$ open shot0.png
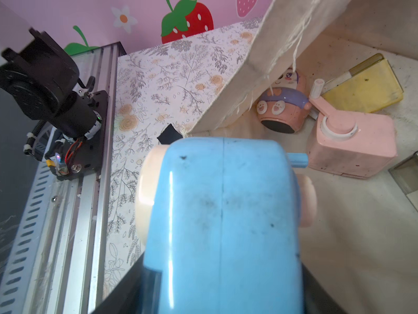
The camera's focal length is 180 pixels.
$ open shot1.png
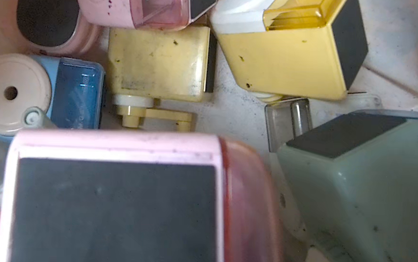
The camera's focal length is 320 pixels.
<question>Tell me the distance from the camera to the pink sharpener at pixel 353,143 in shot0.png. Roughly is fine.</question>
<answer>8 inches.</answer>
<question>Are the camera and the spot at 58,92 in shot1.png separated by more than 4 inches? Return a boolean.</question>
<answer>True</answer>
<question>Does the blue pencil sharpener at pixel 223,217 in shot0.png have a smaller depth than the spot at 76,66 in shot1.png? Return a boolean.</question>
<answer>True</answer>
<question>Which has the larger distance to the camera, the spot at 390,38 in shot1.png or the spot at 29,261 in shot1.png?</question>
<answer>The spot at 390,38 in shot1.png.</answer>
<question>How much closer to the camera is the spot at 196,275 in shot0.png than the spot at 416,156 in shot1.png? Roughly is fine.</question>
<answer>4 inches.</answer>
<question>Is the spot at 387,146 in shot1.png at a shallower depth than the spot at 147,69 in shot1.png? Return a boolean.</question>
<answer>True</answer>
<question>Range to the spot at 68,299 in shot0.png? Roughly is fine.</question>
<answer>9 inches.</answer>
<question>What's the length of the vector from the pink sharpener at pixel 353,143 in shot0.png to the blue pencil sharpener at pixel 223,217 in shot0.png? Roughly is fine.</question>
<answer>8 inches.</answer>
